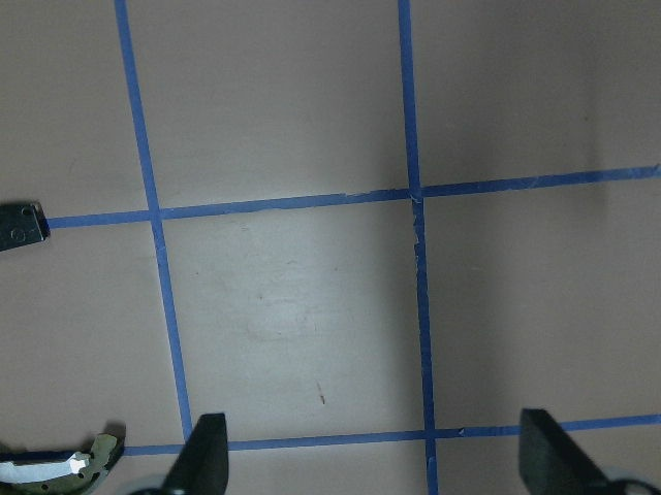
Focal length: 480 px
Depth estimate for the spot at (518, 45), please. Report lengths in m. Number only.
0.396
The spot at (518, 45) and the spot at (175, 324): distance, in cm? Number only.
39.8
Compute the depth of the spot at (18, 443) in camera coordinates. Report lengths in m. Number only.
0.508
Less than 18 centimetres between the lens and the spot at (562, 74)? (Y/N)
N.
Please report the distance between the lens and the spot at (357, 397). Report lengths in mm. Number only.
487
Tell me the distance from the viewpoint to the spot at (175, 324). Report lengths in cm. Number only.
47.2
